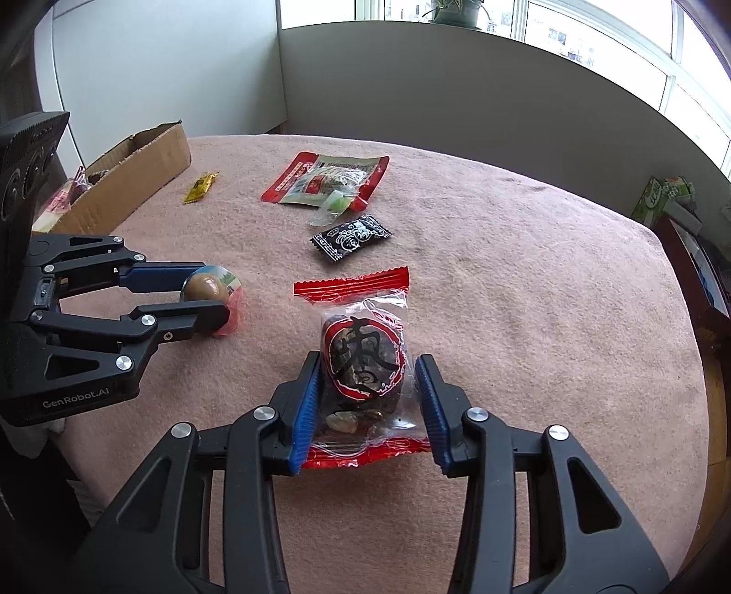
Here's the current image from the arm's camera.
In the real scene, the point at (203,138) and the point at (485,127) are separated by 636 millimetres, point to point.
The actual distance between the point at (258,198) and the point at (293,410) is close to 206 millimetres.
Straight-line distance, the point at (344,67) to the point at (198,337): 763 millimetres.
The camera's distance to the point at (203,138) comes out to 360 millimetres.
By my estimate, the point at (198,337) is 141 millimetres from the camera.
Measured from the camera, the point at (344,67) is 583 millimetres away.
